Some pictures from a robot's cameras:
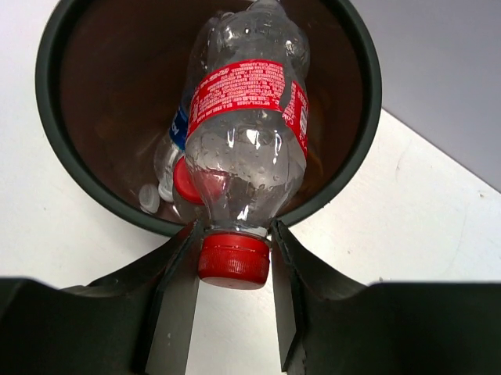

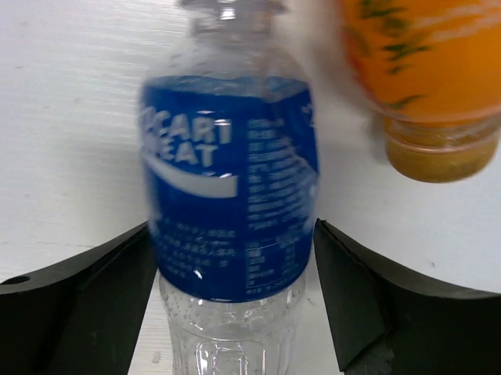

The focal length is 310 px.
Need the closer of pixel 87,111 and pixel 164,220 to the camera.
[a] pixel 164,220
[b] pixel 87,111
[a] pixel 164,220
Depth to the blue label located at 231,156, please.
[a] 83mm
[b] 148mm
[a] 83mm
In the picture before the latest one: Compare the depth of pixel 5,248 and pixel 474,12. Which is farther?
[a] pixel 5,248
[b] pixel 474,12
[a] pixel 5,248
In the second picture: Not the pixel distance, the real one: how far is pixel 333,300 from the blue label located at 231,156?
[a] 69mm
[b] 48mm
[a] 69mm
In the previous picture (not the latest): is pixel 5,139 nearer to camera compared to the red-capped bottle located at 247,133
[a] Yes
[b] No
[b] No
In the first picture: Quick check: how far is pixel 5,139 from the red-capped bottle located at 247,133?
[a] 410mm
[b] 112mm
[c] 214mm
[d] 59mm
[a] 410mm
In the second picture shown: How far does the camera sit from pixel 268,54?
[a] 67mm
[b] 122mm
[b] 122mm
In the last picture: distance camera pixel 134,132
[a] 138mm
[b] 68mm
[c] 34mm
[a] 138mm
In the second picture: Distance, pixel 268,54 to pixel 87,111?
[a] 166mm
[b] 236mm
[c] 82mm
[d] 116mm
[c] 82mm
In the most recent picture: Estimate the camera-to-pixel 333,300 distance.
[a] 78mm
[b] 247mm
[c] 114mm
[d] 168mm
[c] 114mm
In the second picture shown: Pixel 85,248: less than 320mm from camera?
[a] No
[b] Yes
[b] Yes
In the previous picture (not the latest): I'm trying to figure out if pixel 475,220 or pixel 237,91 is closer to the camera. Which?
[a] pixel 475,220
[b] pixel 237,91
[b] pixel 237,91
